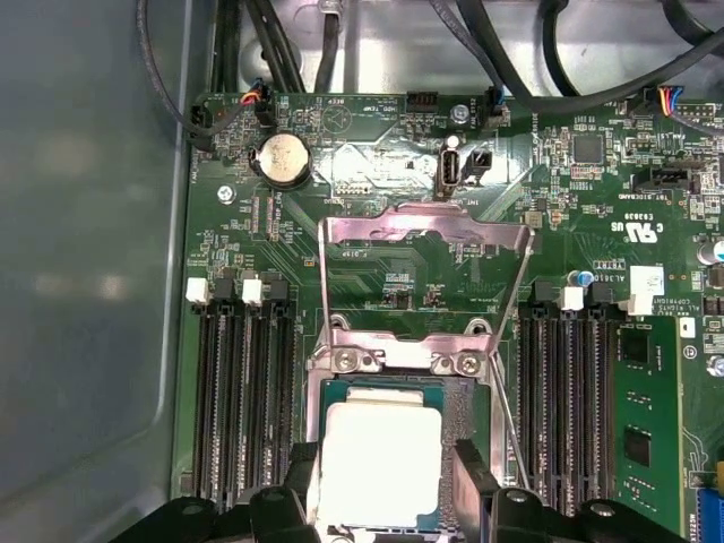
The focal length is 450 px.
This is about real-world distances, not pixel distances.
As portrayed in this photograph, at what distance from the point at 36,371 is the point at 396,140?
14.3 centimetres

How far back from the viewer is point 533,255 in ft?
0.582

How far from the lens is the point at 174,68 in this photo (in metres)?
0.175

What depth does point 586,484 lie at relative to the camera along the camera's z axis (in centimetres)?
16.5

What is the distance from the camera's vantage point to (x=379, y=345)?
171 mm

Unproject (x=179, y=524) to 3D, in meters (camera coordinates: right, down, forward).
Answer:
(-0.038, 0.052, 0.093)

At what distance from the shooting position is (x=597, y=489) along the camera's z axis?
16.5cm

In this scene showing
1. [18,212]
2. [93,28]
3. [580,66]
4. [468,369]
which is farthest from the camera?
[580,66]

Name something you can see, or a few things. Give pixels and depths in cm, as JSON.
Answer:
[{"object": "green memory module", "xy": [651, 429], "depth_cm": 14.8}, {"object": "cpu cover", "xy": [425, 225], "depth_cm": 17.7}]

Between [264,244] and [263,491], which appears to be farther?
[264,244]

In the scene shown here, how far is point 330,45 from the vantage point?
0.204 meters

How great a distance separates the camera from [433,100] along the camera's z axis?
0.593 ft

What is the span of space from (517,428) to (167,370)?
135 millimetres

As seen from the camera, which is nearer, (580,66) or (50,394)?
(50,394)

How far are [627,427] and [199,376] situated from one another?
0.519 feet

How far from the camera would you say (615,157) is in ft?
0.591

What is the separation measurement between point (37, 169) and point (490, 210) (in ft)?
0.487

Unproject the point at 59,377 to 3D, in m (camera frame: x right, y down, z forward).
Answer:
(-0.078, 0.026, 0.115)
